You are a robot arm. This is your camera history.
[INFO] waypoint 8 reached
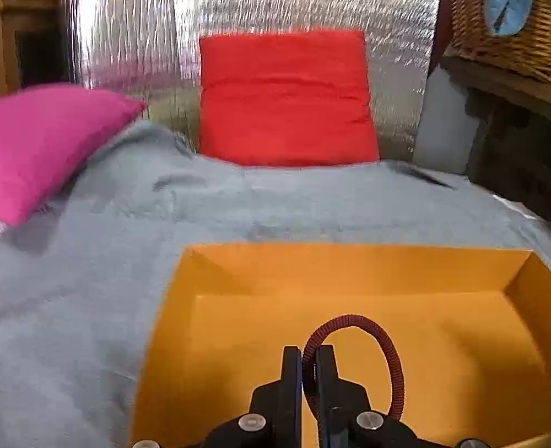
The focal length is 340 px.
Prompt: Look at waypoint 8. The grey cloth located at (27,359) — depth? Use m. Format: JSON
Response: {"result_m": 0.245}

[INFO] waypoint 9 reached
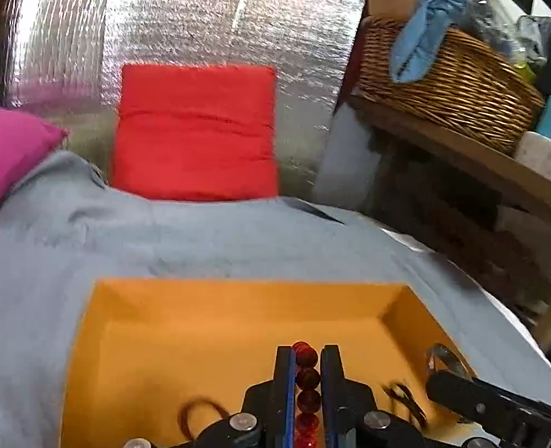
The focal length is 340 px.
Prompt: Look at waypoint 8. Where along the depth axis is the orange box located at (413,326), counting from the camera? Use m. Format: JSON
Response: {"result_m": 0.283}

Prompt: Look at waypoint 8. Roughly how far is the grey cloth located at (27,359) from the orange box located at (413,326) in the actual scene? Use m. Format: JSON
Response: {"result_m": 0.378}

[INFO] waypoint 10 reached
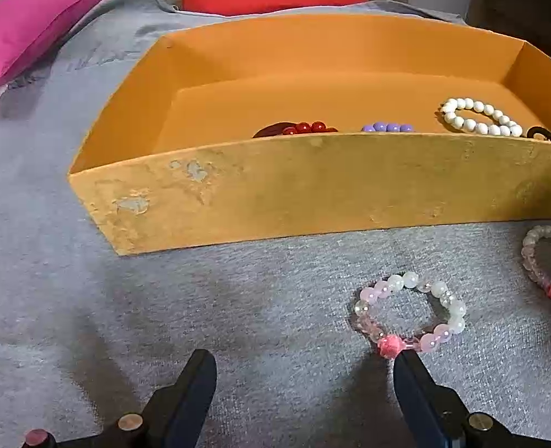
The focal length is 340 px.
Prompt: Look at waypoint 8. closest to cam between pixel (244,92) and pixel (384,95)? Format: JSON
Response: {"result": "pixel (244,92)"}

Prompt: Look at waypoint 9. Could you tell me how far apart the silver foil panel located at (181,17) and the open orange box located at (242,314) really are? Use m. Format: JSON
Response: {"result_m": 0.780}

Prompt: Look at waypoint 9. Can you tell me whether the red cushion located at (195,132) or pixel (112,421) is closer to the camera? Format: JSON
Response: {"result": "pixel (112,421)"}

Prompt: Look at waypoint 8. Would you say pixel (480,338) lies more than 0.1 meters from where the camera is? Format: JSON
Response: {"result": true}

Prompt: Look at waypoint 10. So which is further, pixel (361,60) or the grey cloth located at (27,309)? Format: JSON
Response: {"result": "pixel (361,60)"}

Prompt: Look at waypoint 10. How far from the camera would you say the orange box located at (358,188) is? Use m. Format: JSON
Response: {"result_m": 0.147}

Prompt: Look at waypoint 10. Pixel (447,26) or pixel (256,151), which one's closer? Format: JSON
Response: {"result": "pixel (256,151)"}

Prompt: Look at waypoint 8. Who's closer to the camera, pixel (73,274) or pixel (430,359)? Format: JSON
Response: {"result": "pixel (430,359)"}

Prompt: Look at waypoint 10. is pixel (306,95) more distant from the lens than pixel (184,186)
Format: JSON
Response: {"result": true}

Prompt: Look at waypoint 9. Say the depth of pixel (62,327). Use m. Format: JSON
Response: {"result_m": 0.313}

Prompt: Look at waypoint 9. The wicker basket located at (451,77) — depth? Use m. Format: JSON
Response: {"result_m": 0.582}

